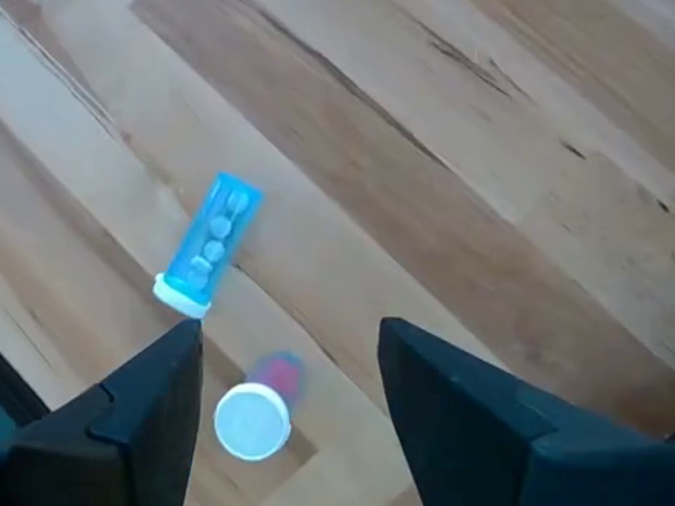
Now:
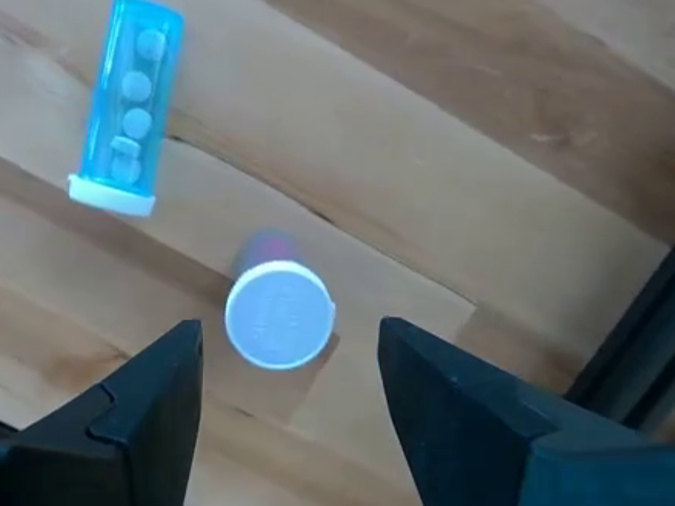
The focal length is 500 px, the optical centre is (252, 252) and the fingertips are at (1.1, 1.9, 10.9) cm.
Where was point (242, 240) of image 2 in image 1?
[263, 353]
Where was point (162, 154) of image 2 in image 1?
[225, 276]
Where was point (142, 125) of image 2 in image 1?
[216, 253]
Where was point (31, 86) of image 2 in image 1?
[154, 207]
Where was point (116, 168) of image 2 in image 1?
[190, 277]
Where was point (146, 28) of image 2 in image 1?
[237, 190]
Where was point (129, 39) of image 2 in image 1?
[224, 194]
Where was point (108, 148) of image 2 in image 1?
[189, 262]
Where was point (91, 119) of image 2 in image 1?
[183, 240]
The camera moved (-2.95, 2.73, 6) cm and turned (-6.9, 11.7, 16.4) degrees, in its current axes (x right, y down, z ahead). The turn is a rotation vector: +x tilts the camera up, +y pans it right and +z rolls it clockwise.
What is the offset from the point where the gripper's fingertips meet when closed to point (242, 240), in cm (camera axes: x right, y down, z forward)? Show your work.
Same point in image 1: (263, 353)
Lens distortion: small
Without the rotation = (263, 353) rotated by (6.9, -11.7, -16.4) degrees = (181, 300)
Disparity in x = 181 − 242 = -61 px
Pixels from centre = 181 − 252 = -71 px
Depth = (focal length × move right − pixels from centre × move ahead) / disparity = (500 × (-2.95) − (-71) × 6) / (-61) = (-1475 − (-426)) / (-61) = -1049 / (-61) = 17.2 cm
Right of the camera = (x − centre x) × depth / focal length = (242 − 252) × 17.2 / 500 = -0.3 cm
Down from the camera = (y − centre y) × depth / focal length = (240 − 252) × 17.2 / 500 = -0.4 cm
Offset = (right, down, depth) − fingertips = (-0.3, -0.4, 17.2) − (1.1, 1.9, 10.9) = (-1.4, -2.3, 6.3) cm
If I closed now, would that point be between the fingertips? no
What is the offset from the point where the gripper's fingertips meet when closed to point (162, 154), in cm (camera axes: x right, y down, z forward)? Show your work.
Same point in image 1: (225, 276)
Lens distortion: small
Without the rotation = (225, 276) rotated by (6.9, -11.7, -16.4) degrees = (121, 238)
Disparity in y = 238 − 154 = 84 px
Pixels from centre = 238 − 252 = -14 px
Depth = (focal length × move down − pixels from centre × move ahead) / disparity = (500 × 2.73 − (-14) × 6) / 84 = (1365 − (-84)) / 84 = 1449 / 84 = 17.2 cm
Right of the camera = (x − centre x) × depth / focal length = (162 − 252) × 17.2 / 500 = -3.1 cm
Down from the camera = (y − centre y) × depth / focal length = (154 − 252) × 17.2 / 500 = -3.4 cm
Offset = (right, down, depth) − fingertips = (-3.1, -3.4, 17.2) − (1.1, 1.9, 10.9) = (-4.2, -5.3, 6.3) cm
If I closed now, would that point be between the fingertips? no
